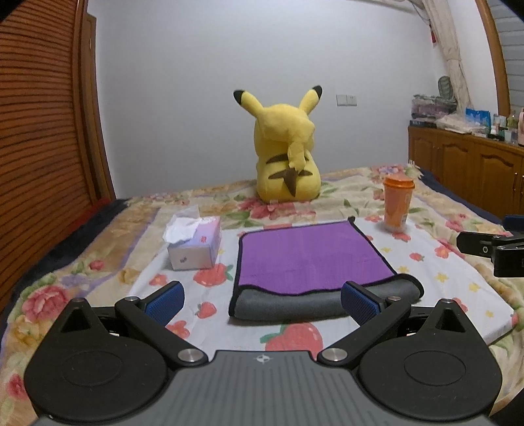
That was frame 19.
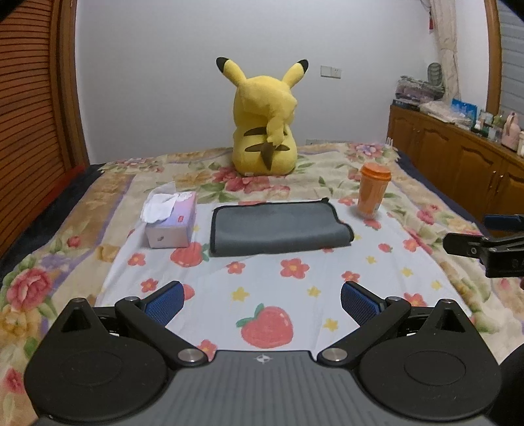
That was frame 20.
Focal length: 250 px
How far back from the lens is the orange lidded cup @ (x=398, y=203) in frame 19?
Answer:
51.5 cm.
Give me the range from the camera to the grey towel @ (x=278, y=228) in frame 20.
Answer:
53.1 cm.
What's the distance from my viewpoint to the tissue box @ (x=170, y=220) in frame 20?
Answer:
46.4 cm.
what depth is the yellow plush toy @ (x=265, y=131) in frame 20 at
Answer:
77.4 cm.
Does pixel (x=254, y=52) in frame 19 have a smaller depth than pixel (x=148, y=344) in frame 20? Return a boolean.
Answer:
False
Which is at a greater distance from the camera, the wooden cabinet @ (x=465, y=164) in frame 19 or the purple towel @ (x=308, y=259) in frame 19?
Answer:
The wooden cabinet.
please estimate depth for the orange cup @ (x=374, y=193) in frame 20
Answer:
55.2 cm.
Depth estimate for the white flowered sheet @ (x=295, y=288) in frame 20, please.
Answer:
40.2 cm.
